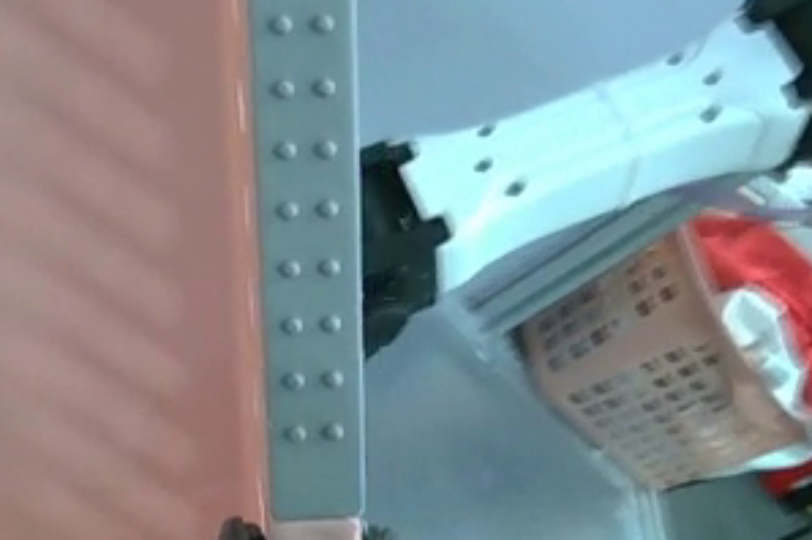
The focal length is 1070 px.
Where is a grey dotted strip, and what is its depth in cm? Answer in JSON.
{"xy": [303, 140], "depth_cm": 11.3}
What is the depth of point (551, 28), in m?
0.780
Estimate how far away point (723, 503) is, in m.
3.292
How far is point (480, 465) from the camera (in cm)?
79.7
